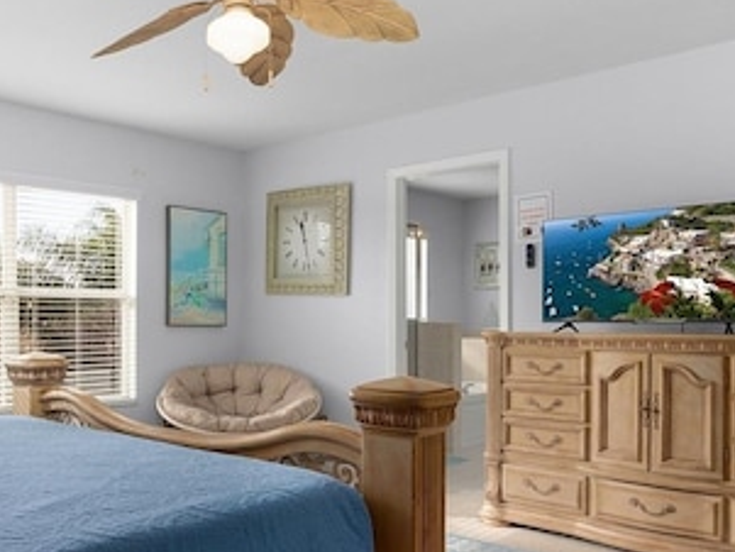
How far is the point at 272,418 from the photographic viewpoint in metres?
5.07

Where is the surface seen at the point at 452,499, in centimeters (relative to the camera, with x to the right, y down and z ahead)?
(52, 140, 499)

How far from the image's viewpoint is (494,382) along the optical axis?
4.38 meters

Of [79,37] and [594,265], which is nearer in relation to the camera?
[79,37]

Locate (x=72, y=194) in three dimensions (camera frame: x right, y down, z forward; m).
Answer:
(-1.92, -0.54, 4.95)

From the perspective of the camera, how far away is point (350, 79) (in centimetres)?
454

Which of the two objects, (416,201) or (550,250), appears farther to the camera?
(416,201)

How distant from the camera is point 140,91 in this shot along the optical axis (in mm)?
4472

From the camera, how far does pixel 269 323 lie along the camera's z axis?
19.6ft

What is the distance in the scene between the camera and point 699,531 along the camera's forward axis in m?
3.78

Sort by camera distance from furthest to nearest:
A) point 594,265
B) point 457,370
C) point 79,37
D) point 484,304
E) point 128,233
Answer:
point 484,304, point 457,370, point 128,233, point 594,265, point 79,37

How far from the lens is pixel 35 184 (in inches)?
184

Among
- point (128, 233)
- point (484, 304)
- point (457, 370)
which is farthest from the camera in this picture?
point (484, 304)

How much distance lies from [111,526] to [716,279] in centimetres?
328

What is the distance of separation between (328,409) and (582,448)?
6.52 ft

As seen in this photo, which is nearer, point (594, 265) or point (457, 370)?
point (594, 265)

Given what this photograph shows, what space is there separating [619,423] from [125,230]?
3.30 metres

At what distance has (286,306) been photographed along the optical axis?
5883 mm

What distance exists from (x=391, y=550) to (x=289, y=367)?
389cm

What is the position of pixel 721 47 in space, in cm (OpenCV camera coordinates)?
(164, -106, 435)

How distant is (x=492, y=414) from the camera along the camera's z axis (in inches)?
174

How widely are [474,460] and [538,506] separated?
2321 mm

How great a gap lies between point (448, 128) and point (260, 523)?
12.8ft
